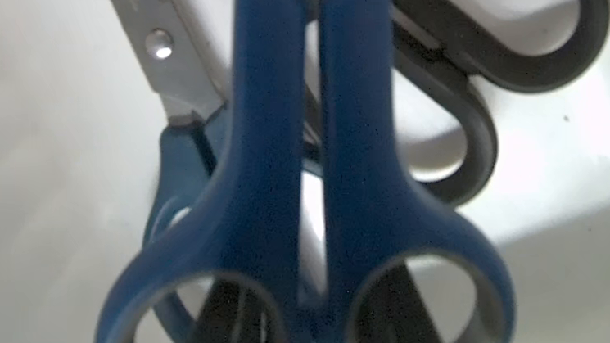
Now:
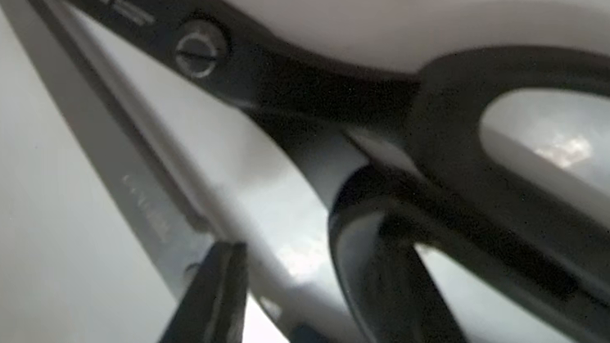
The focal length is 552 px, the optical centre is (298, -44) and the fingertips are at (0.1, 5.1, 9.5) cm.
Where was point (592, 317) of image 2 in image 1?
[451, 77]
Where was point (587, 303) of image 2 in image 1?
[448, 67]
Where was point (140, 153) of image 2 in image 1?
out of view
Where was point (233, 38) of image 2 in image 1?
out of view
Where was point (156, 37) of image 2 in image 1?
out of view
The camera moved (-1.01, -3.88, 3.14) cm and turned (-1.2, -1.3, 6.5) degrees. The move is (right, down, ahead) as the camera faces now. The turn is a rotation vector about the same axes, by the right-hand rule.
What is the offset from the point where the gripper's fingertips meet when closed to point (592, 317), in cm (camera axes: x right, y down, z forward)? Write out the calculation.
In image 1: (451, 77)
Lens distortion: small
With the camera's turn undone = (451, 77) rotated by (1.2, 1.3, -6.5) degrees = (476, 47)
Parallax in y = 47 − 317 = -270 px
Pixels from centre = 47 − (-44) = 91 px
Depth = (focal length × move down − pixels from centre × move ahead) / parallax = (552 × (-3.88) − 91 × 3.14) / (-270) = (-2141.76 − 285.74) / (-270) = -2427.5 / (-270) = 9.0 cm
Right of the camera ≈ 4.8 cm
Down from the camera ≈ 5.5 cm
From the fingertips = (right, down, depth) − fingertips = (4.8, 5.5, 9.0) − (0.1, 5.1, 9.5) = (4.7, 0.4, -0.5) cm
Between the fingers? maybe
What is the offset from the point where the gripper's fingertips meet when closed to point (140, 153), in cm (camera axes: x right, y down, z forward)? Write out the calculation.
In image 1: out of view, so can't triangulate
Depth by eye ≈ 11.0 cm
Right of the camera ≈ -3.2 cm
Down from the camera ≈ 3.7 cm
From the fingertips = (right, down, depth) − fingertips = (-3.2, 3.7, 11.0) − (0.1, 5.1, 9.5) = (-3.3, -1.4, 1.5) cm
Between the fingers? no
